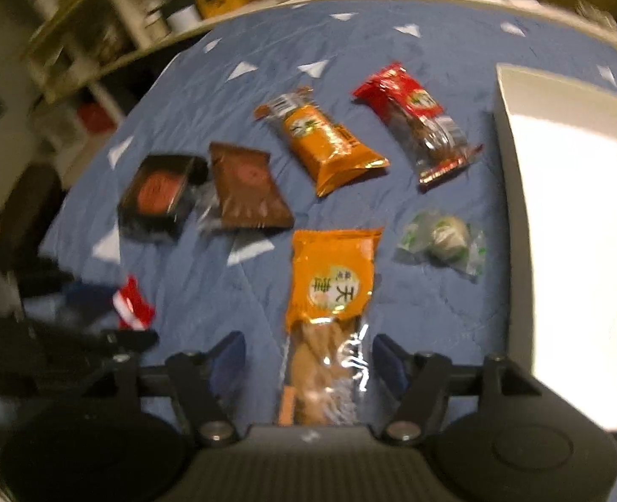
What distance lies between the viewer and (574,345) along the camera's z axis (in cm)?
13.3

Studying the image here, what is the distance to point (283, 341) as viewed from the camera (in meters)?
0.182

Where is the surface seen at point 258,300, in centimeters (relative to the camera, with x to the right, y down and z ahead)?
(-3.2, 3.2, 20.0)

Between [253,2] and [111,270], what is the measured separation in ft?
2.252

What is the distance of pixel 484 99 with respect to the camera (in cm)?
24.3

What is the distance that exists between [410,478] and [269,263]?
17.8cm

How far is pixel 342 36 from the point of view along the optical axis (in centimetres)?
33.6

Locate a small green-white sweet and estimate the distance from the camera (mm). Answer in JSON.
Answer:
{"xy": [446, 242], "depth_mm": 178}

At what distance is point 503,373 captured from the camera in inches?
2.93

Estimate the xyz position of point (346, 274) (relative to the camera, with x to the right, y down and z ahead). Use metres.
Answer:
(0.020, 0.013, 0.166)

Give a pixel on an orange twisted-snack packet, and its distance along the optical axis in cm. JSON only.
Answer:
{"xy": [332, 293], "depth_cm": 16.3}

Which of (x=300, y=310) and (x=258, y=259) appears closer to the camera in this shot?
(x=300, y=310)

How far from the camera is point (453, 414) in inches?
5.06

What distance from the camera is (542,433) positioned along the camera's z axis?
0.043m

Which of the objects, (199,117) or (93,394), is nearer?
(93,394)

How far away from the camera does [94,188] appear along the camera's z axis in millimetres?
296

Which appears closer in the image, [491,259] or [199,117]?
[491,259]

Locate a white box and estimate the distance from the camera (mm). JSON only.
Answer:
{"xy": [565, 216], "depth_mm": 173}

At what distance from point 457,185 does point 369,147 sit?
0.078 meters

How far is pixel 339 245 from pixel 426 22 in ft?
1.219
